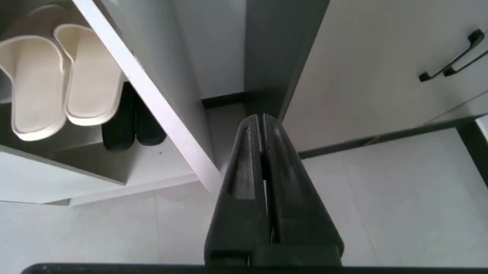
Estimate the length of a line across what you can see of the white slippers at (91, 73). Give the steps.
Real span ≈ 14.8 cm
Opposite edges: (84, 27), (99, 124)
Apparent span = √((99 − 84)² + (124 − 27)²) = 98 px
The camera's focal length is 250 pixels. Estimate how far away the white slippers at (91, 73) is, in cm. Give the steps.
Depth = focal length × real span ÷ apparent span = 250 × 14.8 ÷ 98 = 37.8 cm
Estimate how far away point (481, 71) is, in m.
0.50
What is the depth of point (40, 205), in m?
0.94
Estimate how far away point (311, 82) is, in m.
0.37
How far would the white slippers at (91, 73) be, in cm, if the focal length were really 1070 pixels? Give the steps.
Depth = focal length × real span ÷ apparent span = 1070 × 14.8 ÷ 98 = 161.6 cm
